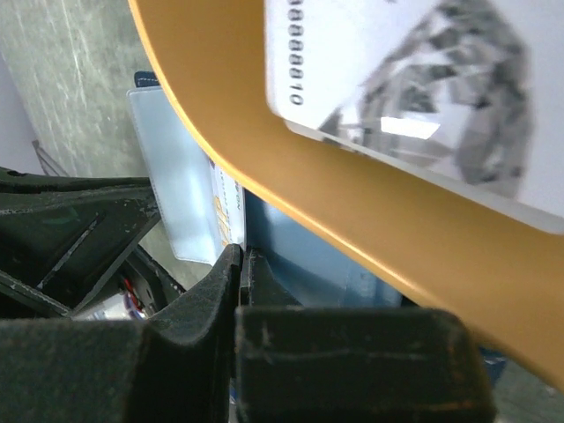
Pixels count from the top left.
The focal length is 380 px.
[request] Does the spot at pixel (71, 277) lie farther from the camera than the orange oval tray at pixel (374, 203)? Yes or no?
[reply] yes
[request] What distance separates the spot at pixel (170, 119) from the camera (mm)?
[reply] 149 millimetres
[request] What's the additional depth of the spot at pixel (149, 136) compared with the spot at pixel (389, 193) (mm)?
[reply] 96 millimetres
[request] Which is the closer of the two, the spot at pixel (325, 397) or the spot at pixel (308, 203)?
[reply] the spot at pixel (325, 397)
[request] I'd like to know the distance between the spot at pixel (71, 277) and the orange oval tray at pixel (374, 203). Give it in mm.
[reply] 183 millimetres
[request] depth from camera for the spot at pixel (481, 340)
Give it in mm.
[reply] 45 millimetres
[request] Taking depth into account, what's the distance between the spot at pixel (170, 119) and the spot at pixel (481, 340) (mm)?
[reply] 135 millimetres
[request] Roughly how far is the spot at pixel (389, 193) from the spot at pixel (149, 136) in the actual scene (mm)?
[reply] 125 millimetres
